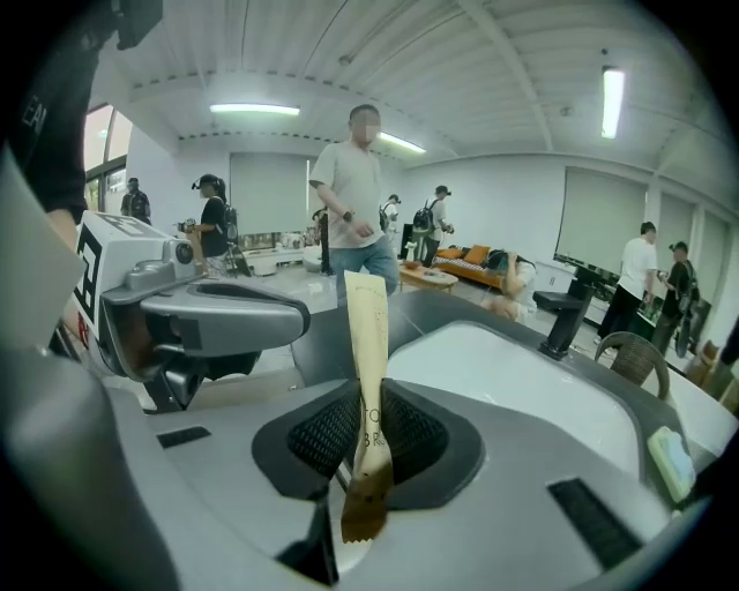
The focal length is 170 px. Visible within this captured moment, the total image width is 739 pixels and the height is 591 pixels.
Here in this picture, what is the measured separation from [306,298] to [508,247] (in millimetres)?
3694

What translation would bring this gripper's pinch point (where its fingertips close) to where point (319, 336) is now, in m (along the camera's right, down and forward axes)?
(-0.089, 0.023, 0.203)

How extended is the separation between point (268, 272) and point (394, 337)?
347.0 centimetres

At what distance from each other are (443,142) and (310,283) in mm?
3650

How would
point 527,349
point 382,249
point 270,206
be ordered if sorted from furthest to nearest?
1. point 270,206
2. point 382,249
3. point 527,349

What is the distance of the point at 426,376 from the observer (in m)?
0.246

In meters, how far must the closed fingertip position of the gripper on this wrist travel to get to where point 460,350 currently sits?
0.266

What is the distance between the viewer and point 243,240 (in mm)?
3248

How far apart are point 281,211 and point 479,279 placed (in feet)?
14.223

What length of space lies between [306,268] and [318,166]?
277.8 centimetres

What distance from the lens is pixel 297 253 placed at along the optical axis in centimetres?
375.7

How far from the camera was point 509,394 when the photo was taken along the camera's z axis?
0.205 m

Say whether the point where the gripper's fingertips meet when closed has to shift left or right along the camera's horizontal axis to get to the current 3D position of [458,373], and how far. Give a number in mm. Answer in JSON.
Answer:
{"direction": "right", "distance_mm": 149}

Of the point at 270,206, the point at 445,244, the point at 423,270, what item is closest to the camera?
the point at 423,270

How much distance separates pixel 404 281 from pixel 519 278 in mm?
1137

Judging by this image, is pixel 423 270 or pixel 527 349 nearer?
pixel 527 349

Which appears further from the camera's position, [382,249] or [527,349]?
[382,249]

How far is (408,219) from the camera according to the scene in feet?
15.148

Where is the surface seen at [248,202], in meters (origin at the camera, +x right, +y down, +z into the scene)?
(-2.604, -1.970, 2.991)

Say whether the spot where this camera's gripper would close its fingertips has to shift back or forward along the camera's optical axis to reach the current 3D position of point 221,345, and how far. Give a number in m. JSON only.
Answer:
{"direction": "back", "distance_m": 0.025}

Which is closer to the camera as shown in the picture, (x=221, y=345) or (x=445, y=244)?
(x=221, y=345)

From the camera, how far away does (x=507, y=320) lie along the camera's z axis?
0.393 meters

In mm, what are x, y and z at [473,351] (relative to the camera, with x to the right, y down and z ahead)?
(196, 108, 297)

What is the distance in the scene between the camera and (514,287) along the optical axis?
1.214 meters

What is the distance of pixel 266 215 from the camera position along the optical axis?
10.837 ft

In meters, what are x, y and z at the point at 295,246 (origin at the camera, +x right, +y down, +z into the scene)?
(-1.784, -1.140, 3.791)

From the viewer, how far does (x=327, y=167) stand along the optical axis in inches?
33.28
